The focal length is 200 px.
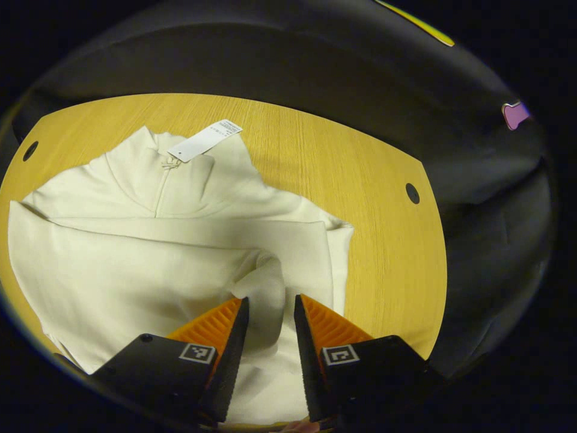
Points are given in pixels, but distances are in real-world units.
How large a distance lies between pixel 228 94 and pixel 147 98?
198 millimetres

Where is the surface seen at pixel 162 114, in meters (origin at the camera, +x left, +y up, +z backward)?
(0.248, 0.237, -0.273)

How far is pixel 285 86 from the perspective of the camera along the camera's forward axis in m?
0.269

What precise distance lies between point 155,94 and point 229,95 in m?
0.194

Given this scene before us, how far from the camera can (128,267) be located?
146 millimetres

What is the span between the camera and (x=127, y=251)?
0.156 m

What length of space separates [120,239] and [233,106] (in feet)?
1.099

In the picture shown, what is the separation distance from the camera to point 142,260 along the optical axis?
0.511ft

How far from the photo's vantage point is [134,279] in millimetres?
143

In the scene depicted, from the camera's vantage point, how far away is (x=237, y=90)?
0.979 ft

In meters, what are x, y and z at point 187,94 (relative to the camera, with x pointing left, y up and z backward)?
(0.226, 0.322, -0.311)

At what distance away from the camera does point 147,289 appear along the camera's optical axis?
14.4cm

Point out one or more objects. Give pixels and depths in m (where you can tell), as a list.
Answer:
- cream garment (135, 252): 0.158 m
- white tag (204, 141)
- wooden table (376, 211)

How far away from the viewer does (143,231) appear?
0.563 feet

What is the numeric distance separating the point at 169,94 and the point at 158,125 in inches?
5.55
